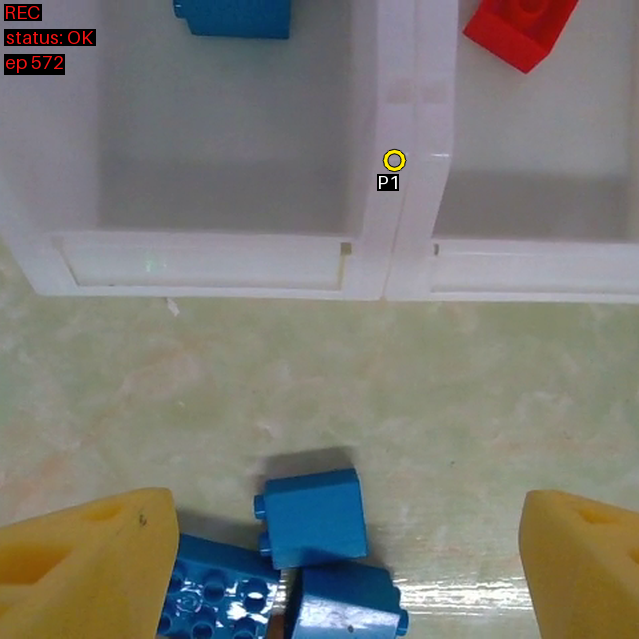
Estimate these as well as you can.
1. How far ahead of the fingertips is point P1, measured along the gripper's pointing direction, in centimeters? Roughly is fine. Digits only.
8
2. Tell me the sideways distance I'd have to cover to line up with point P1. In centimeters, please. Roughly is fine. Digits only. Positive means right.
1
